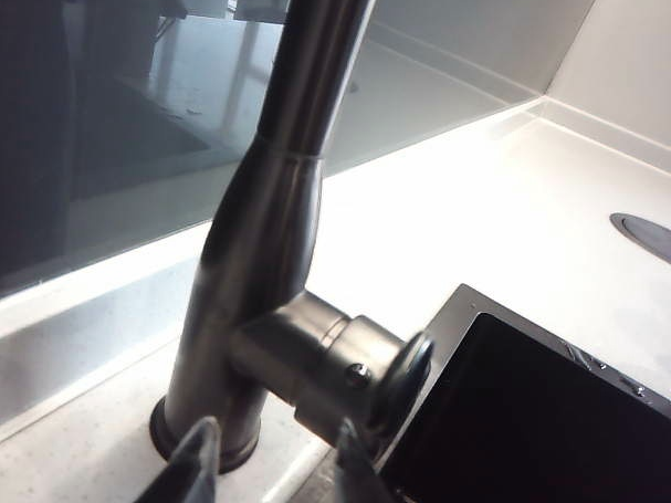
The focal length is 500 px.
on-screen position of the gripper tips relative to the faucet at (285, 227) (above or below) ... Below.
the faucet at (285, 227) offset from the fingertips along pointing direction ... 8.2cm.
